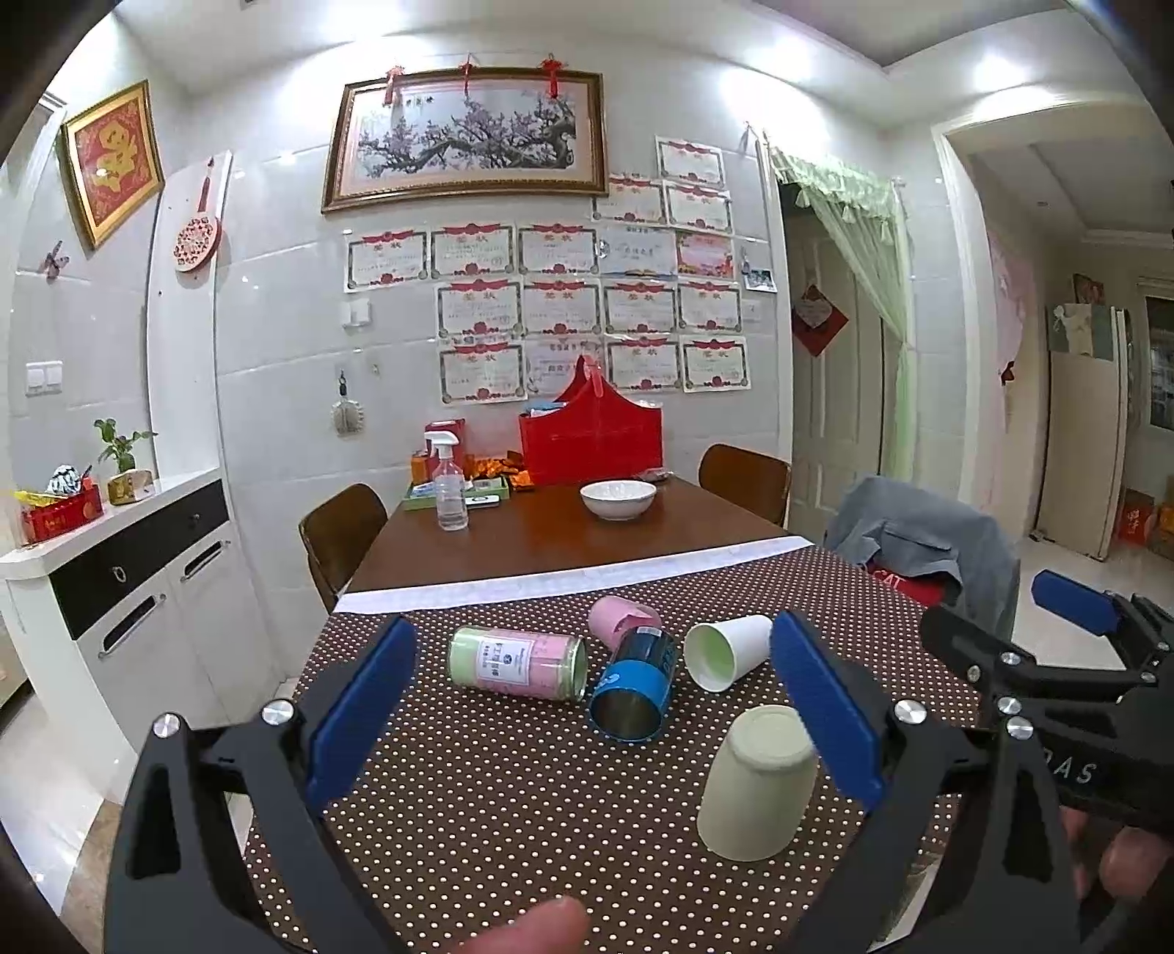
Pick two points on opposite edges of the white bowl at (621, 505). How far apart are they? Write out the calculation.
True size ≈ 14.8 cm
Edge pixels: (583, 500), (651, 500)
Apparent size = 651 - 583 = 68 px
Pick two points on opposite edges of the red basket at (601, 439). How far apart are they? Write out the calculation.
True size ≈ 42.8 cm
Edge pixels: (519, 427), (660, 410)
Apparent size = sqrt((660 - 519)^2 + (427 - 410)^2) = 142 px
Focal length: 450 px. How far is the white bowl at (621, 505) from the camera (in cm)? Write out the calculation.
Depth = focal length * true size / apparent size = 450 * 14.8 / 68 = 97.9 cm
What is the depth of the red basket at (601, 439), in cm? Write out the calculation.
Depth = focal length * true size / apparent size = 450 * 42.8 / 142 = 135.6 cm
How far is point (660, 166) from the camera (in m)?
1.359
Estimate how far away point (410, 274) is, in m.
1.257
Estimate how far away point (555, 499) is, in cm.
116.8
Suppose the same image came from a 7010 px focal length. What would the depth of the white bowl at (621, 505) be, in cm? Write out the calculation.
Depth = focal length * true size / apparent size = 7010 * 14.8 / 68 = 1525.7 cm
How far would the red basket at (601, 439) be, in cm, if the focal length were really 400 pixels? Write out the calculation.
Depth = focal length * true size / apparent size = 400 * 42.8 / 142 = 120.6 cm
